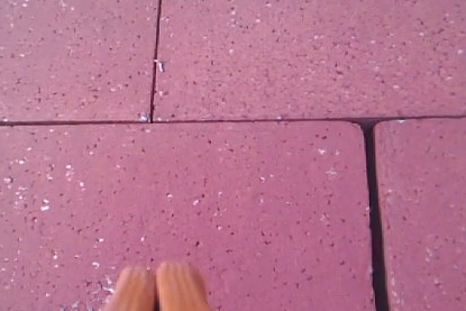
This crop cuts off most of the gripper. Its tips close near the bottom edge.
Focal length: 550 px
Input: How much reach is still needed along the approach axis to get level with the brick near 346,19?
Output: ~19.3 cm.
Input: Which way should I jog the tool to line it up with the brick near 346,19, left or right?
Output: Right.
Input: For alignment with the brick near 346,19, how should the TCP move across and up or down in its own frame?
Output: Right: 9.9 cm and up: 3.9 cm.
